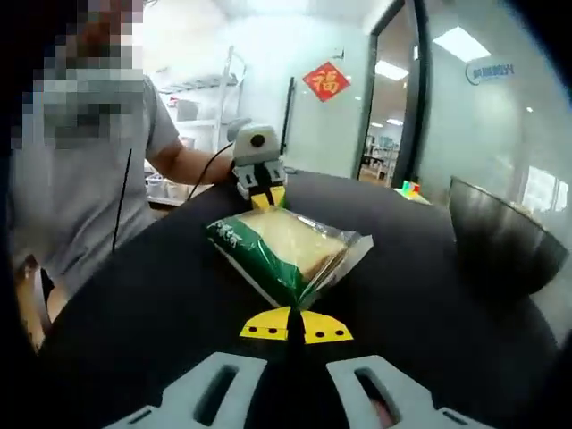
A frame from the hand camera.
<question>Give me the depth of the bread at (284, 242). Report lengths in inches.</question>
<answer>5.9 in</answer>
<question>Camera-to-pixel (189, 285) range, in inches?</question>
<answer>5.3 in</answer>
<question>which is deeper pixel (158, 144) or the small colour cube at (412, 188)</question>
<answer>the small colour cube at (412, 188)</answer>
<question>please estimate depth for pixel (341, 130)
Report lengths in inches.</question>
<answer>60.7 in</answer>
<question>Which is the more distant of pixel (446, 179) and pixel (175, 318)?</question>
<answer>pixel (446, 179)</answer>
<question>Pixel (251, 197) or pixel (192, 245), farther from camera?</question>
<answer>pixel (251, 197)</answer>
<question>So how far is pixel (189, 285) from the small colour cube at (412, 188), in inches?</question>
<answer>27.3 in</answer>
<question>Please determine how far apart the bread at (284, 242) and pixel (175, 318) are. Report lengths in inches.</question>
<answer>4.1 in</answer>
